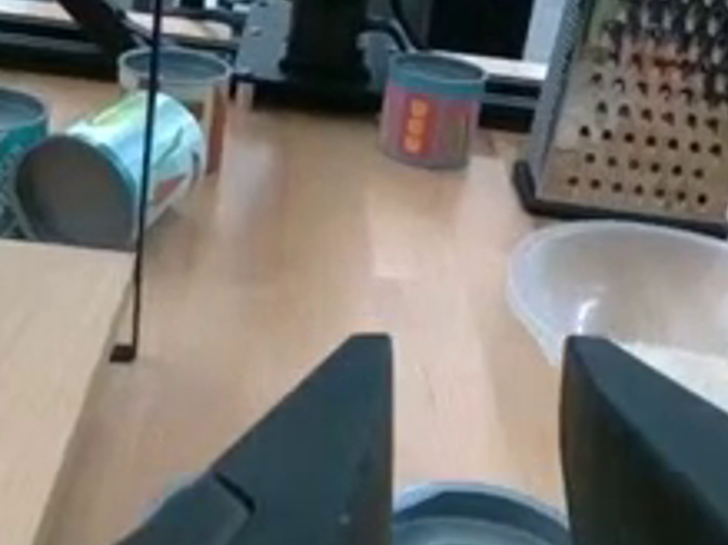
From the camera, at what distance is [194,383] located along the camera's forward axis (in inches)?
17.17

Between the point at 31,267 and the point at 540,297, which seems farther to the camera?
the point at 540,297

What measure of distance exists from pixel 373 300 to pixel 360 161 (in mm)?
180

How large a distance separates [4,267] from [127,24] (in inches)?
15.25

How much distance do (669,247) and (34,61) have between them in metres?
0.464

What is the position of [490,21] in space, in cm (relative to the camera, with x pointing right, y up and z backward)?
(29.8, 59.5, -249.4)

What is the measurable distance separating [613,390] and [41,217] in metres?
0.461

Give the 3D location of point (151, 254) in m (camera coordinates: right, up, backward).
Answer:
(-0.106, 0.010, -0.531)

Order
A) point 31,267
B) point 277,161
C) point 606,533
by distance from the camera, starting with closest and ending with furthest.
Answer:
point 606,533 → point 31,267 → point 277,161

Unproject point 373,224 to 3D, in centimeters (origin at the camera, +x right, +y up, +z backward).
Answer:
(0.6, 2.8, -60.1)

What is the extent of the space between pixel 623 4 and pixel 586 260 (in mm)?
176

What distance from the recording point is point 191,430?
0.406 meters

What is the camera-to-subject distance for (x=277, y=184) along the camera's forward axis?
2.065 feet

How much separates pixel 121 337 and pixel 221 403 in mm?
59

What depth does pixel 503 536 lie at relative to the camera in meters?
0.255

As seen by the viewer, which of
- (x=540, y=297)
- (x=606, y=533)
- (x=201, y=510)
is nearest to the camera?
(x=201, y=510)

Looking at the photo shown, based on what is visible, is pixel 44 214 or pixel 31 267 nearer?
pixel 31 267

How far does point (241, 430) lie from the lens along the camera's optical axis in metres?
0.413

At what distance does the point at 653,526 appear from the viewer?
0.080 m

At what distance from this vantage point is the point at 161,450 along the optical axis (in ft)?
1.289

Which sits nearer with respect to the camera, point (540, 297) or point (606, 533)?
point (606, 533)

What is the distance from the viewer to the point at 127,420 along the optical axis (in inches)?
16.01

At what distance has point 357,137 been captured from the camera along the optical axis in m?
0.717
